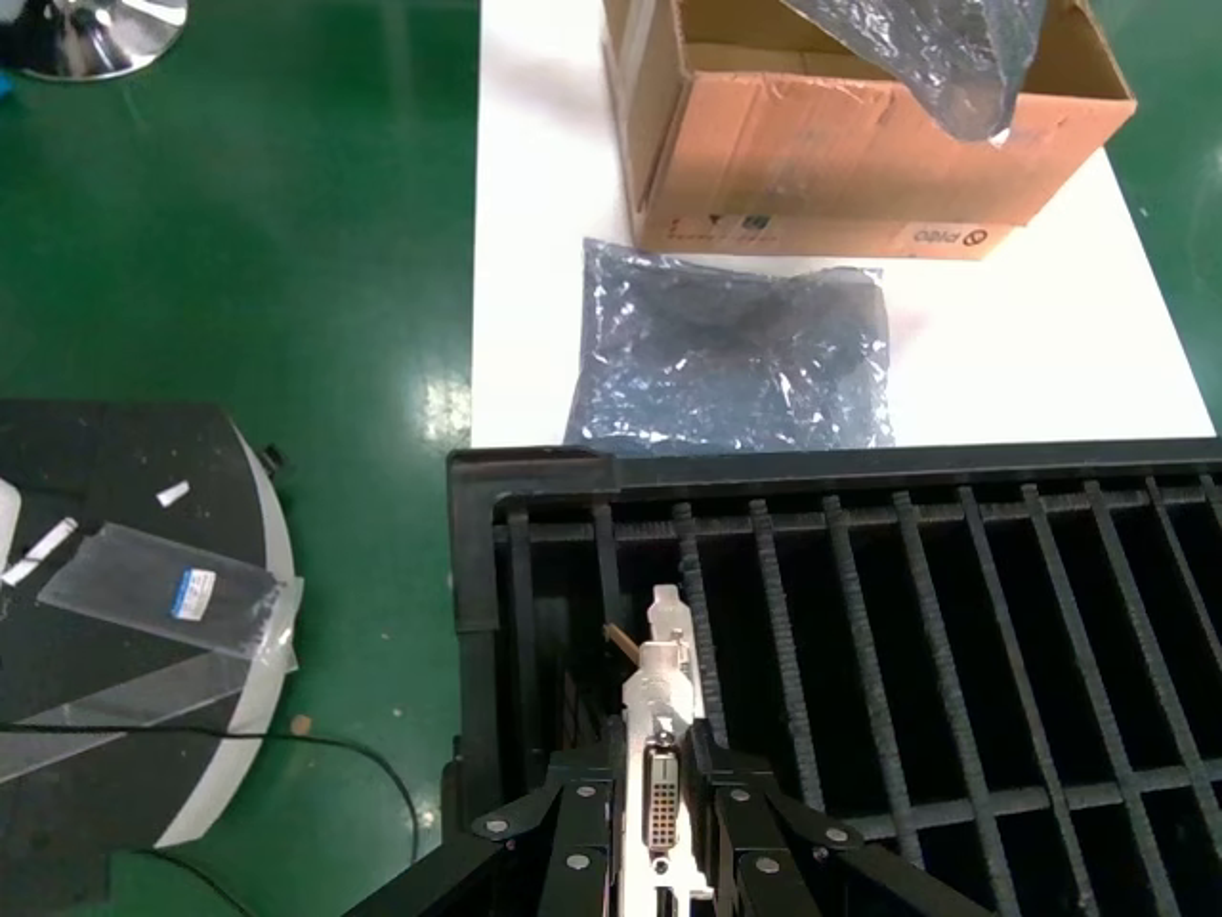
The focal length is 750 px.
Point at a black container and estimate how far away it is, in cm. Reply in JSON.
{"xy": [898, 574], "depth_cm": 38.4}
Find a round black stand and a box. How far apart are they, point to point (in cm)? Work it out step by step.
Round black stand: at (117, 744), depth ≈ 72.8 cm
Box: at (860, 136), depth ≈ 48.2 cm
Offset in the image plane ≈ 81.1 cm
Depth offset = 72.8 - 48.2 = 24.6 cm
Total distance = sqrt(offset in the image plane^2 + depth offset^2) = sqrt(81.1^2 + 24.6^2) = 84.7 cm
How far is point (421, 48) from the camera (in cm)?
153.7
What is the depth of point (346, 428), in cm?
118.6
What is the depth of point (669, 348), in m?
0.529
